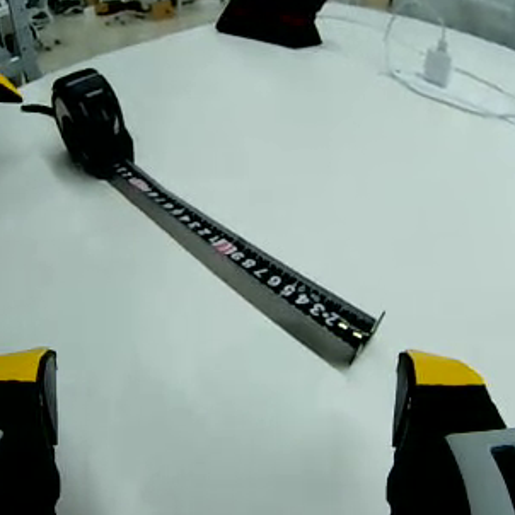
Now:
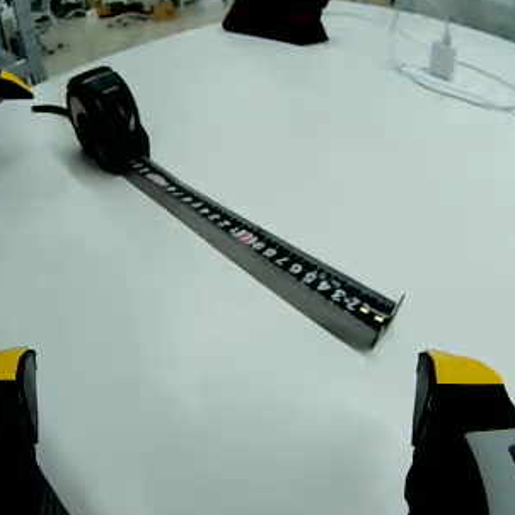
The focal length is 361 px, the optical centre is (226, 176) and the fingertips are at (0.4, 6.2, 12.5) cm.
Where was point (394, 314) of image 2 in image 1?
[374, 331]
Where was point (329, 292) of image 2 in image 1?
[308, 306]
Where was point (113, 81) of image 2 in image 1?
[97, 84]
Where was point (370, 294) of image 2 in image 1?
[349, 310]
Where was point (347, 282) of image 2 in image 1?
[326, 296]
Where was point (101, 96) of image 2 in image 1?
[85, 99]
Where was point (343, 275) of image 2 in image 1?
[323, 289]
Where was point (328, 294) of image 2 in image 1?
[306, 308]
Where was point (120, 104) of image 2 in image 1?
[103, 108]
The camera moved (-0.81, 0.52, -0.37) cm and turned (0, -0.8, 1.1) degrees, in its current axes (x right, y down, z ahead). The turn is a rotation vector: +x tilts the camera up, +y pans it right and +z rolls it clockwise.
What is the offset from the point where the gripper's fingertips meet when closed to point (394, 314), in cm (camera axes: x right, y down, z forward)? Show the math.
Same point in image 1: (374, 331)
Lens distortion: large, but it mostly cancels out here
With the camera's turn undone = (374, 331) rotated by (0, 0.8, -1.1) degrees = (383, 329)
Parallax in y = 329 - 314 = 15 px
Pixels from centre = 329 - 176 = 153 px
Depth = (focal length * move down - pixels from centre * move ahead) / parallax = (361 * 0.52 - 153 * (-0.37)) / 15 = (187.72 - (-56.61)) / 15 = 244.33 / 15 = 16.3 cm
Right of the camera: about 8.7 cm
Down from the camera: about 7.2 cm
From the fingertips = (right, down, depth) - fingertips = (8.7, 7.2, 16.3) - (0.4, 6.2, 12.5) = (8.3, 1.0, 3.8) cm
Between the fingers? no
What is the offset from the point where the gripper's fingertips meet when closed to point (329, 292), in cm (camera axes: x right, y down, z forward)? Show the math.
Same point in image 1: (308, 306)
Lens distortion: too large to triangulate
Depth: about 17.6 cm
Right of the camera: about 5.4 cm
Down from the camera: about 6.1 cm
From the fingertips = (right, down, depth) - fingertips = (5.4, 6.1, 17.6) - (0.4, 6.2, 12.5) = (5.0, -0.1, 5.1) cm
Between the fingers? no
